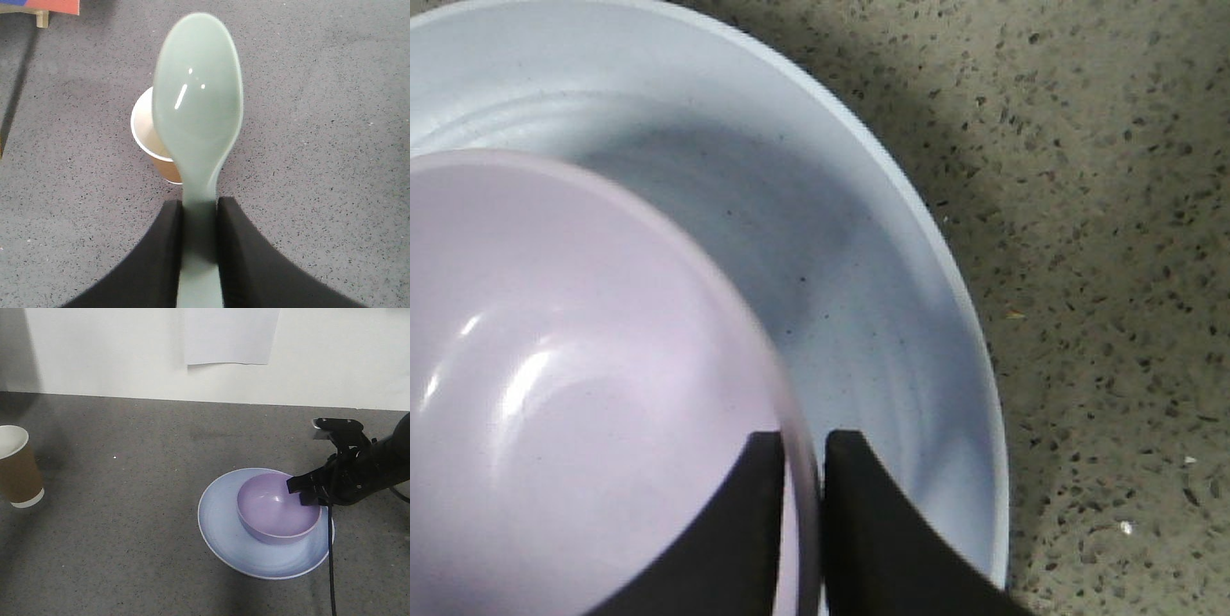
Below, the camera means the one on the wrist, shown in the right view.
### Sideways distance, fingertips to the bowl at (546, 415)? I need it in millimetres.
Left: 65 mm

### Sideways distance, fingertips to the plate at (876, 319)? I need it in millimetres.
Right: 15 mm

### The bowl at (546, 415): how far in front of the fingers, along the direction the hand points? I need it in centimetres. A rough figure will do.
5 cm

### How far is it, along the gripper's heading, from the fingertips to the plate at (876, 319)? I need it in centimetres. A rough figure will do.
4 cm

